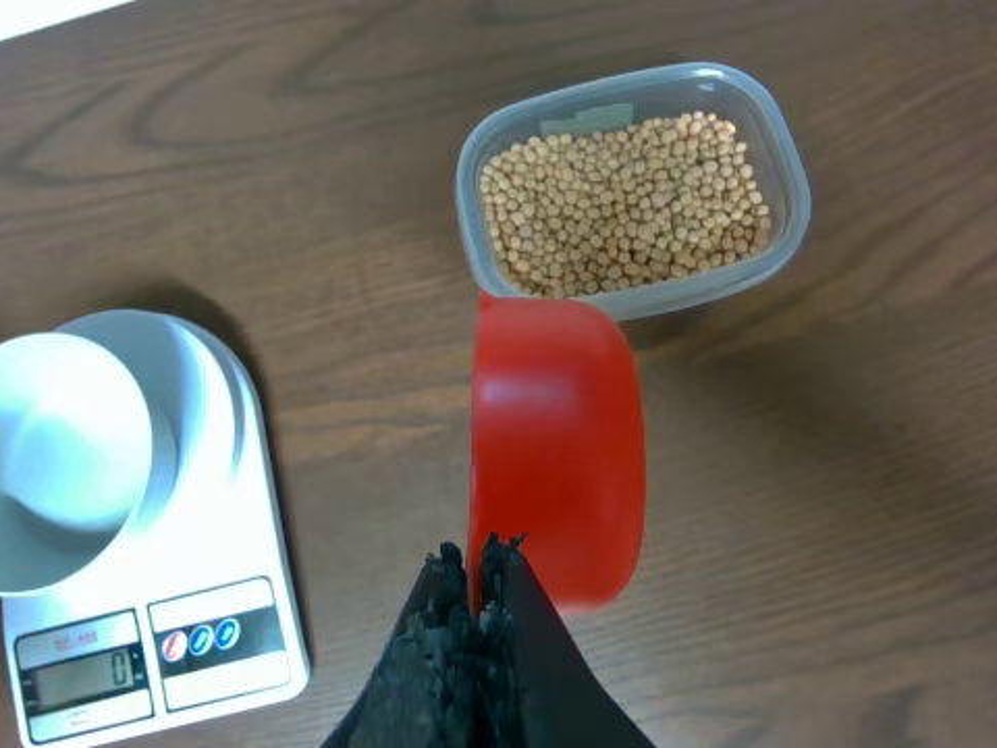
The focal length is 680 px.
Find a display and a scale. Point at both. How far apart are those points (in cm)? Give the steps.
Display: at (77, 678), depth ≈ 34.5 cm
Scale: at (156, 647), depth ≈ 34.3 cm
Gap in the image plane ≈ 4.5 cm
Depth gap = 34.5 − 34.3 = 0.2 cm
Straight-line distance = √(gap in the image plane² + depth gap²) = √(4.5² + 0.2²) = 4.5 cm
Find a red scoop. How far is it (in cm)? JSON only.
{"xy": [576, 501], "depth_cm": 10.8}
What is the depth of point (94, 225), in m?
0.43
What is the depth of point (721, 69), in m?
0.33
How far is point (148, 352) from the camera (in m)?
0.36
